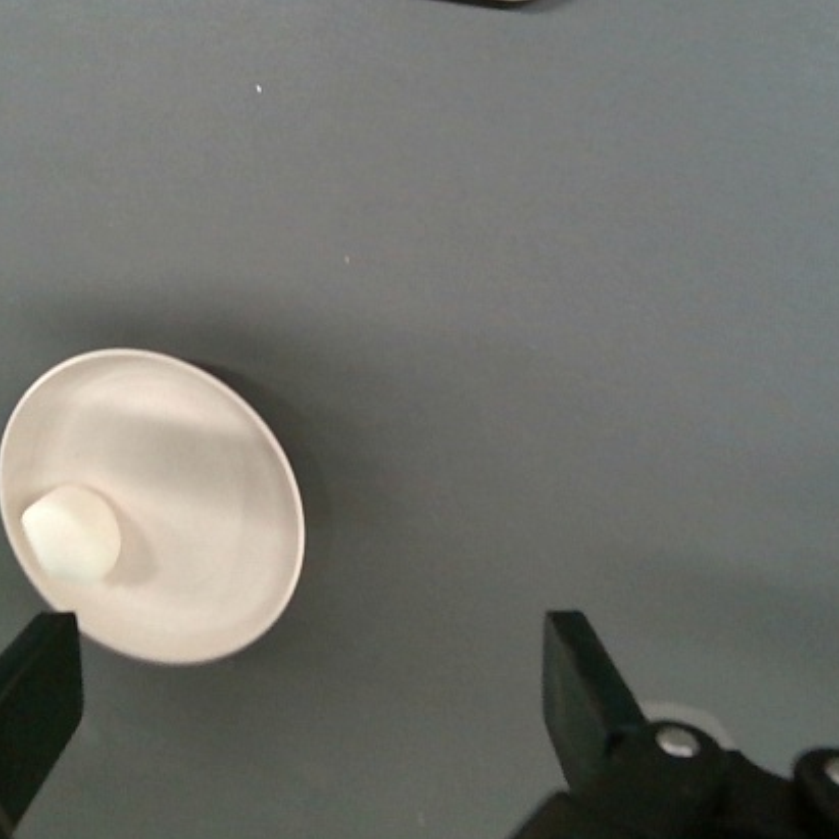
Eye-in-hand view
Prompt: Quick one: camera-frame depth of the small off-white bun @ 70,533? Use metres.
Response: The small off-white bun @ 70,533 sits about 0.494 metres away.

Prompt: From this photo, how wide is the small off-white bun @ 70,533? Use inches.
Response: Looks like 2.2 inches.

